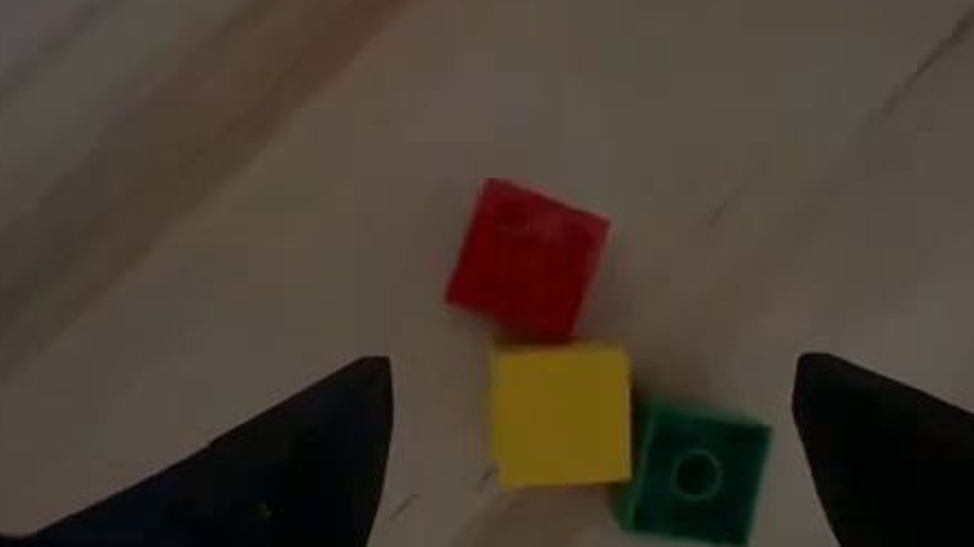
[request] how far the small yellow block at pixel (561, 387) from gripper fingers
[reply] 0.051 meters
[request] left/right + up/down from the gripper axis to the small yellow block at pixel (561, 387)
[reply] left: 0.004 meters / down: 0.025 meters
